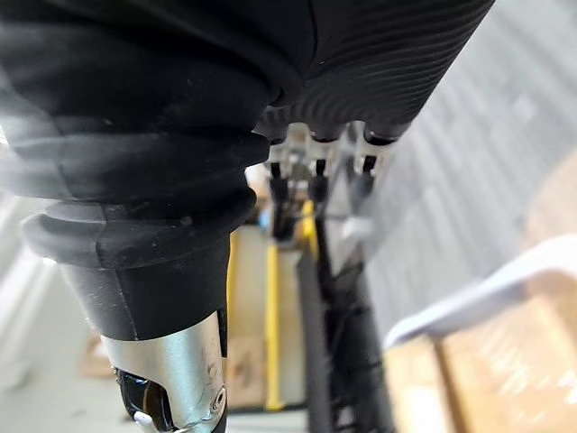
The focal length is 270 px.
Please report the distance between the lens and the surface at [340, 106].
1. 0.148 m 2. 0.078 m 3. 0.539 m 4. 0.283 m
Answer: 2. 0.078 m
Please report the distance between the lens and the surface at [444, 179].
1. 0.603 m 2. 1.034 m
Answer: 2. 1.034 m
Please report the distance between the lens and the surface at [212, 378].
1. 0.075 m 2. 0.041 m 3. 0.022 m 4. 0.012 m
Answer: 1. 0.075 m
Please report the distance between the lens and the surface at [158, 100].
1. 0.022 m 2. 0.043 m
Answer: 2. 0.043 m
